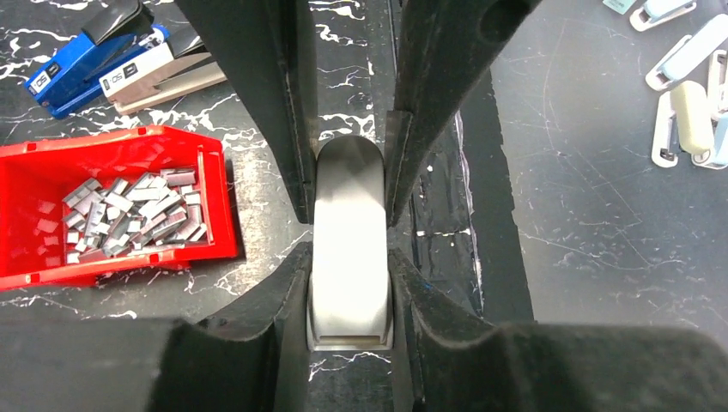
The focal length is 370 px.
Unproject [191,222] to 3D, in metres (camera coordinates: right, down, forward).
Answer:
(-0.166, 0.013, 0.372)

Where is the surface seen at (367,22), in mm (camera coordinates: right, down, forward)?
(12, -236, 467)

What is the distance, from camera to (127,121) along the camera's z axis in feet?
1.323

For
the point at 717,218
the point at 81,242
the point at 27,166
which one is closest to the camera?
the point at 27,166

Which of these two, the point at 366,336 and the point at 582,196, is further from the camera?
the point at 582,196

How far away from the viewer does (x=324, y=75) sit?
0.441m

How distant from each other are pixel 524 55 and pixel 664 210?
26.0cm

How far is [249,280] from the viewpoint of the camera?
38.0 centimetres

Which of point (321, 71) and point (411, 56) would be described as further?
point (321, 71)

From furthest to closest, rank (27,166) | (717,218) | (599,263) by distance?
(717,218) > (599,263) > (27,166)

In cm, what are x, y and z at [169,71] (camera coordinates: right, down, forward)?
(-19.6, -14.4, 38.3)

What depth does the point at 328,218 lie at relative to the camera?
0.114 m

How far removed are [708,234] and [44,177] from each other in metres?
0.740

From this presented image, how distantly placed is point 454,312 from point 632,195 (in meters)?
0.485

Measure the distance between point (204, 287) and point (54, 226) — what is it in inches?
6.15

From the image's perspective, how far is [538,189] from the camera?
1.436ft

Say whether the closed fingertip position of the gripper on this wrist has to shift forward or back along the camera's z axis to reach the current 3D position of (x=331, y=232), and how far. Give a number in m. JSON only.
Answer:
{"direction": "back", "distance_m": 0.037}

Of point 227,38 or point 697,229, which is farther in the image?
point 697,229

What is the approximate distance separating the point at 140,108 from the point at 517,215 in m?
0.439

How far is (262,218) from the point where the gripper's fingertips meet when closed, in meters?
0.265

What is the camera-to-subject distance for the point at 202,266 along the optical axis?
0.378m

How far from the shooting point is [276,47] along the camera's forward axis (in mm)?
70

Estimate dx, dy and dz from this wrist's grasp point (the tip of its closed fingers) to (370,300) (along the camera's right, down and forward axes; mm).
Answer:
(6, 9, -42)

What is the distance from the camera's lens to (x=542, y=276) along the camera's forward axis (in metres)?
0.414

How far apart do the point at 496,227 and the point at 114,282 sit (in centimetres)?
40.7

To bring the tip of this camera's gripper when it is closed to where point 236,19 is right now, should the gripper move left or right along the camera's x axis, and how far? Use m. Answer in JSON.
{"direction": "left", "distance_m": 0.019}

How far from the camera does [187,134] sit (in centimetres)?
34.7
